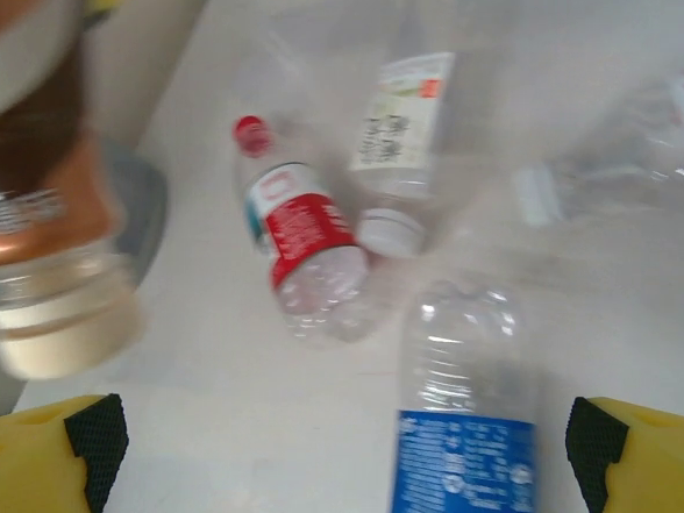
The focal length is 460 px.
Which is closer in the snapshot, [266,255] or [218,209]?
[266,255]

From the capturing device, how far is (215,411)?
0.36 meters

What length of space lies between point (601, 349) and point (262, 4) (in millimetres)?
533

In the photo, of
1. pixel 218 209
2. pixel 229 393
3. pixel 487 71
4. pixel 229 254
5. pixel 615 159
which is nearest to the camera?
pixel 615 159

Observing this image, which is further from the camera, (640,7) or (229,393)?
(229,393)

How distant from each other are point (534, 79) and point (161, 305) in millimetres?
379

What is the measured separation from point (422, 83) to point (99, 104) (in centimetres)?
53.4

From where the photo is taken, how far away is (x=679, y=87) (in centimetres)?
18.3

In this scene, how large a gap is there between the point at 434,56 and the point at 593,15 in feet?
0.35

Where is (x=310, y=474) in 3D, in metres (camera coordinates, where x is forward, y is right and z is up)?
(0.290, -0.020, -0.139)

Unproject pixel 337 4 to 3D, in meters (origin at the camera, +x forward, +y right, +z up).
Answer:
(0.459, -0.004, 0.255)

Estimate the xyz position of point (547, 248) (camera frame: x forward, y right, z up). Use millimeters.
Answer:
(255, 115, 5)

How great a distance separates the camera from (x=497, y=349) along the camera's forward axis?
231mm

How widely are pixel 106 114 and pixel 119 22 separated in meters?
0.13

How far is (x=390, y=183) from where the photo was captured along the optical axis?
0.28m

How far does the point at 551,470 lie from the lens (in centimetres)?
21.7

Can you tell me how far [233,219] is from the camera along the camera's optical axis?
1.416ft

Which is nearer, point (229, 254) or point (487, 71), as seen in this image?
point (487, 71)

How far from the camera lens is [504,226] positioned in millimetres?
275

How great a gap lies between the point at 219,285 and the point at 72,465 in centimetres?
33.7

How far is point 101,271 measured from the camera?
107 millimetres

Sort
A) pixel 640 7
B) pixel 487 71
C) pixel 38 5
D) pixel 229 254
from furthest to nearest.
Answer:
pixel 229 254 > pixel 487 71 > pixel 640 7 > pixel 38 5

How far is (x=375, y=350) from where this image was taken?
0.29m
